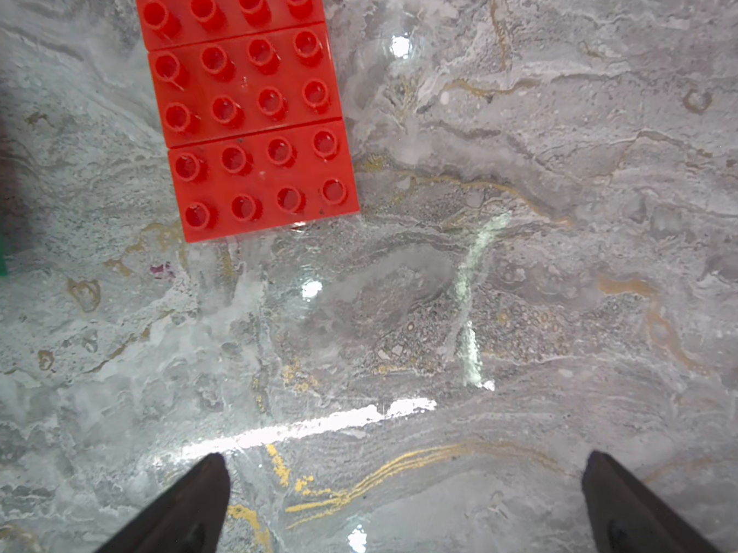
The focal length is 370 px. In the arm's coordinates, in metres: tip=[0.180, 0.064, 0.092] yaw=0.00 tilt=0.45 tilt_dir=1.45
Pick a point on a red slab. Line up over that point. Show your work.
Red slab: at (277, 178)
Spot straight below the gripper: (394, 374)
Gap right in the picture ≈ -0.045 m
Gap up in the picture ≈ 0.079 m
Picture right, in the arm's axes = (cos(yaw), sin(yaw)) = (cos(0.00), sin(0.00)) = (1.000, 0.000)
Picture up, in the arm's axes = (-sin(yaw), cos(yaw)) = (0.000, 1.000)
Move = gap right × picture right + gap up × picture up = -0.045 × (1.000, 0.000) + 0.079 × (0.000, 1.000) = (-0.045, 0.079) m
Goal = tip + move = (0.180, 0.064) + (-0.045, 0.079) = (0.135, 0.143) m
Length of the move = √((-0.045)² + 0.079²) = 0.091 m
Lined up before moving (within 0.02 m)? 0.091 ≥ 0.02, so no
